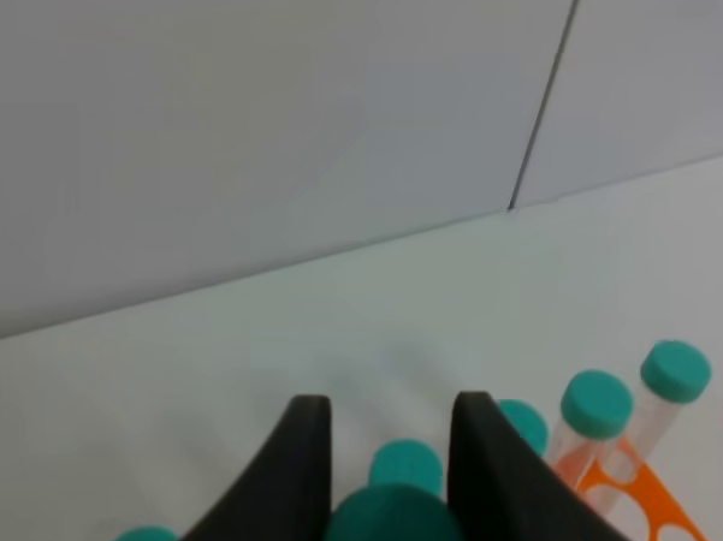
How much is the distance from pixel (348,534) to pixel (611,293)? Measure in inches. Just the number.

16.8

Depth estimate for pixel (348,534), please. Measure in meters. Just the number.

0.095

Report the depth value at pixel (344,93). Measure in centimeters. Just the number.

39.8

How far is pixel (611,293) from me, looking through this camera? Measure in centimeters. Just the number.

48.6

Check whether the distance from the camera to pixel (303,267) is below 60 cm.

Yes.

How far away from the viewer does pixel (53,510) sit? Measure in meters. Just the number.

0.317

